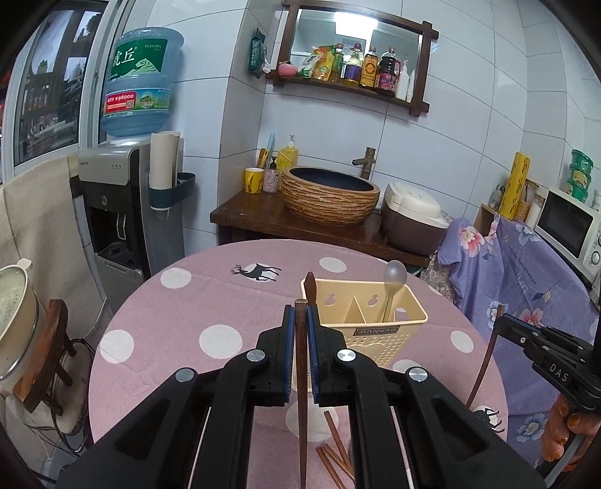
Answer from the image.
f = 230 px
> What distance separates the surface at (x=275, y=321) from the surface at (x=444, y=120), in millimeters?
1182 millimeters.
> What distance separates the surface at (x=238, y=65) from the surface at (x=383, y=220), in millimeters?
765 millimeters.
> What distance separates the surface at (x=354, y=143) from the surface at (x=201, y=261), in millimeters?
882 millimeters.
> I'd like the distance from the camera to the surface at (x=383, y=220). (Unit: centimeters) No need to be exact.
76 centimeters.
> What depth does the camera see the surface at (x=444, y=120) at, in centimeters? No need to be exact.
85 centimeters.
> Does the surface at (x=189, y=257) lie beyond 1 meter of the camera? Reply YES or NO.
NO.
